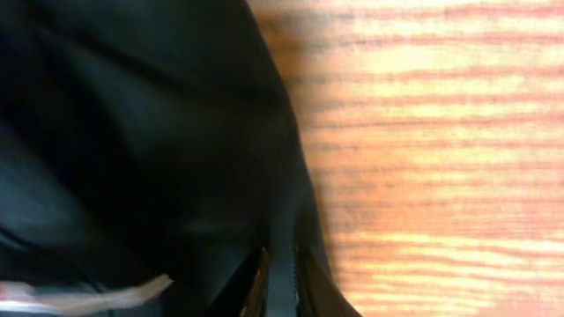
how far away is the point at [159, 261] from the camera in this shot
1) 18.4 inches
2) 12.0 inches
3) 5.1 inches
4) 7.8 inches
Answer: 3
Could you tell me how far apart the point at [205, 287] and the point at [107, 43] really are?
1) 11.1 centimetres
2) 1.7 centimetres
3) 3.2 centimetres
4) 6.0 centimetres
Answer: 1
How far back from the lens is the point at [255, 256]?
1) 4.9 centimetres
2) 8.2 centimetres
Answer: 2
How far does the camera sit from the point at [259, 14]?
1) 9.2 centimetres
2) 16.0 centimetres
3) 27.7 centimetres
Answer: 1
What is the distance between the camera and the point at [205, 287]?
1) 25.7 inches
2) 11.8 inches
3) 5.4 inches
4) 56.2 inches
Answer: 3
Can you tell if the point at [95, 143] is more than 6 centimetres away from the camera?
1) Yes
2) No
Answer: 1
